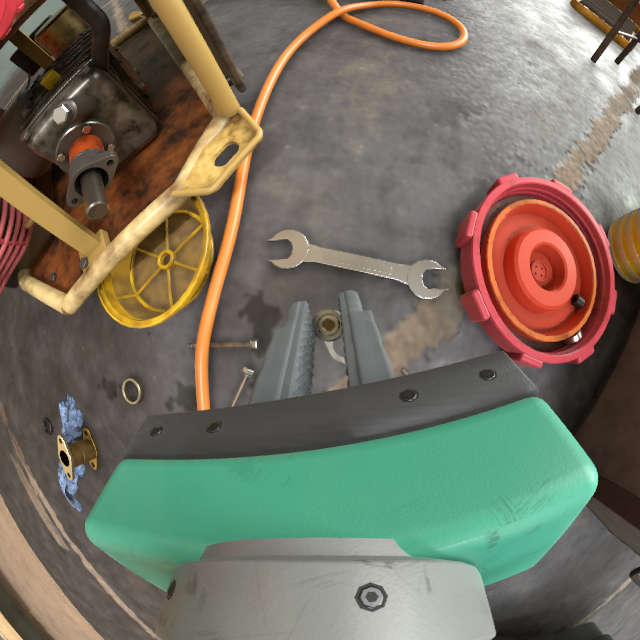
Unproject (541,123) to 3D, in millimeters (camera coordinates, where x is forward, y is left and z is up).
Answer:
(244, -280, 249)

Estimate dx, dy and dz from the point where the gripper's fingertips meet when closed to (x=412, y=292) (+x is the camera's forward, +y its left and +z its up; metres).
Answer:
(0.066, -0.077, 0.020)

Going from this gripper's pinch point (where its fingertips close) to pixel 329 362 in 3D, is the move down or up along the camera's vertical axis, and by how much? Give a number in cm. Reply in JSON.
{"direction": "down", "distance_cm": 4.2}

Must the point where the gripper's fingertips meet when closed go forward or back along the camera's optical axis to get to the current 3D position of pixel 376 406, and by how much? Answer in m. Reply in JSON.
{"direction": "back", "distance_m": 0.120}

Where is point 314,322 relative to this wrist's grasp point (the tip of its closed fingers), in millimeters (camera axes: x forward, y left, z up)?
(-1, 8, -5)

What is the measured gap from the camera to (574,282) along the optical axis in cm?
20.8

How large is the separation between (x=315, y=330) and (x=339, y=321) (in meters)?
0.016

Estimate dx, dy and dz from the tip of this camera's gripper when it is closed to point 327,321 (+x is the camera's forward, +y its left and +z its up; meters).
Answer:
(0.001, 0.000, -0.005)

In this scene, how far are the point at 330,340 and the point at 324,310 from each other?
0.062 feet

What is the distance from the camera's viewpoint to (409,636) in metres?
0.019

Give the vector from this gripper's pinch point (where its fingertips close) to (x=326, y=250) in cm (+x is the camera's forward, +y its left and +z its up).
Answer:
(7.7, -0.2, 5.9)

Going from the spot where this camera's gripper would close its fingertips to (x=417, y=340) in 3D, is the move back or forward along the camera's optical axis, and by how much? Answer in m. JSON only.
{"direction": "forward", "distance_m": 0.069}

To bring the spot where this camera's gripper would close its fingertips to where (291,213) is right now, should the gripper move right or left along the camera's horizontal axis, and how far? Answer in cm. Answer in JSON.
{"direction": "left", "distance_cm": 3.2}

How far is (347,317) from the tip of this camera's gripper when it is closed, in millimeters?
43

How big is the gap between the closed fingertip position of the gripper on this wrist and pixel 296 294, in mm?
91

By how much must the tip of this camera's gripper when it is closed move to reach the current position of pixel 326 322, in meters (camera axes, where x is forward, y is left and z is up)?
(0.001, 0.000, -0.005)

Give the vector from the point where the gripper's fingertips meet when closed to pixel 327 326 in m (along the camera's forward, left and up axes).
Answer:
(0.000, 0.000, -0.008)

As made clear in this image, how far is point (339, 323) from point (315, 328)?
0.015 metres

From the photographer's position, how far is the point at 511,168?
0.248 metres

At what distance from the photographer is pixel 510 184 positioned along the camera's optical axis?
0.210 meters
